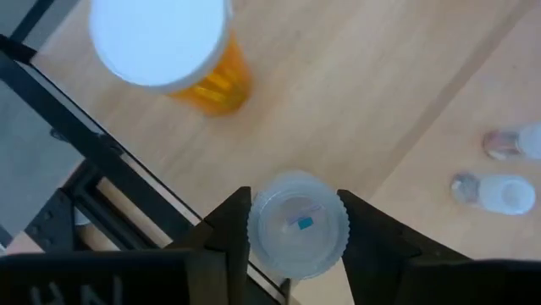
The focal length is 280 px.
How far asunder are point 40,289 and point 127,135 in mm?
126

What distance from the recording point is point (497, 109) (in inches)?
10.84

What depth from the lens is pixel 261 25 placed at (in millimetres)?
147

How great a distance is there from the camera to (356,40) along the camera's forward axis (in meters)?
0.142

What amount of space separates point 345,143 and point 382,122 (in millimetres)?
21

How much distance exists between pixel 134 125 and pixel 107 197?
7.49 inches

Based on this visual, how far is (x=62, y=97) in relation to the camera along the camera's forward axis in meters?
0.148

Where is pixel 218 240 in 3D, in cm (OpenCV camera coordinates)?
(-1.2, 2.1, 6.6)

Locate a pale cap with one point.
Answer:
(298, 224)

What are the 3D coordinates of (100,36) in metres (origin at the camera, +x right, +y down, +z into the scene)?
(-0.053, -0.036, 0.085)

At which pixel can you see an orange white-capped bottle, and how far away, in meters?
(169, 42), 0.083 meters

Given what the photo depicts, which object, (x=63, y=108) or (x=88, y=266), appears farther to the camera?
(x=63, y=108)

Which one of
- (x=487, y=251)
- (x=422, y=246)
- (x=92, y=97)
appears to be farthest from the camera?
(x=487, y=251)

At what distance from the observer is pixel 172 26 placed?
8.4 cm

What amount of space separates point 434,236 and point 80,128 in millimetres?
302

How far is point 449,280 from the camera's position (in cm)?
4.2

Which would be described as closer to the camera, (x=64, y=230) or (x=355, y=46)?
(x=355, y=46)

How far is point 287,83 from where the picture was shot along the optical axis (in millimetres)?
142

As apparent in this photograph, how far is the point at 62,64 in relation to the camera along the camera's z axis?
0.159 meters
